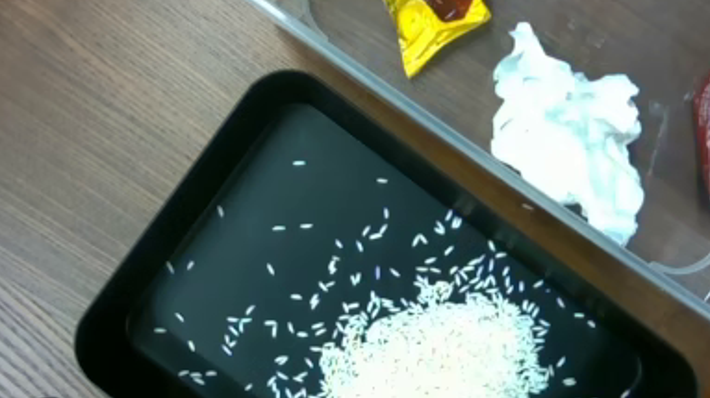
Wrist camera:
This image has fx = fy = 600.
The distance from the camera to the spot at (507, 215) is 13 inches.
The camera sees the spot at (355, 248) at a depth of 13 inches.
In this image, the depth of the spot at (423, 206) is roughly 13 inches.
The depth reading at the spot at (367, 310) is 13 inches.
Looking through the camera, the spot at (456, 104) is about 13 inches away.
